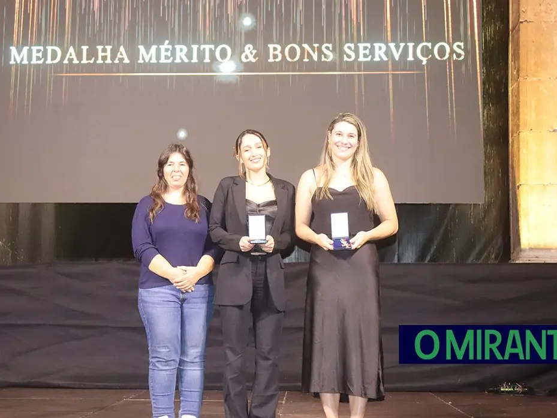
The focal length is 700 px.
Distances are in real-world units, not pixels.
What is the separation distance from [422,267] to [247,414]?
2.27 meters

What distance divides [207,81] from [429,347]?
10.1 ft

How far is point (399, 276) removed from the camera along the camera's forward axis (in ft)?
17.2

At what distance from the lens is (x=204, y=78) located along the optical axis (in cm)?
648

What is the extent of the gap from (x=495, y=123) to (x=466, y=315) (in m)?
2.40

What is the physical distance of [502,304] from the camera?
519 cm

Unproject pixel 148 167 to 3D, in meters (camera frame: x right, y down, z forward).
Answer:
(-1.20, -0.38, 6.40)

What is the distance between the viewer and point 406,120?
21.1 feet

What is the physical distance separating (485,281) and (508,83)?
7.93 ft

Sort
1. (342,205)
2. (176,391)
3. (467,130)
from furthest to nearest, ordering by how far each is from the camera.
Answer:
(467,130) > (176,391) > (342,205)

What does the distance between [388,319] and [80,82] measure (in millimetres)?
3558

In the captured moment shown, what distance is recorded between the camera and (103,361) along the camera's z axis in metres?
5.24

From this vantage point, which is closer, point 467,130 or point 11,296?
point 11,296

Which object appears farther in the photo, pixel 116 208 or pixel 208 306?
pixel 116 208

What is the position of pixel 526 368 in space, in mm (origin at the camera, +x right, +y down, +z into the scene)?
(1808, 1164, 5191)

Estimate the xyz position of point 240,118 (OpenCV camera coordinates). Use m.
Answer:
(-0.35, -0.84, 6.44)

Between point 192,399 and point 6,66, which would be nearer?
point 192,399

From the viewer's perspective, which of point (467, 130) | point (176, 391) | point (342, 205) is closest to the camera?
point (342, 205)

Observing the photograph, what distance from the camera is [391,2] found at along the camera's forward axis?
6.48 metres

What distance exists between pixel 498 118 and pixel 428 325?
101 inches

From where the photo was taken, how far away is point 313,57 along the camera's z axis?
255 inches

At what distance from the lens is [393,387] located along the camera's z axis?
522cm

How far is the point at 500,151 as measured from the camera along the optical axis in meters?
6.82
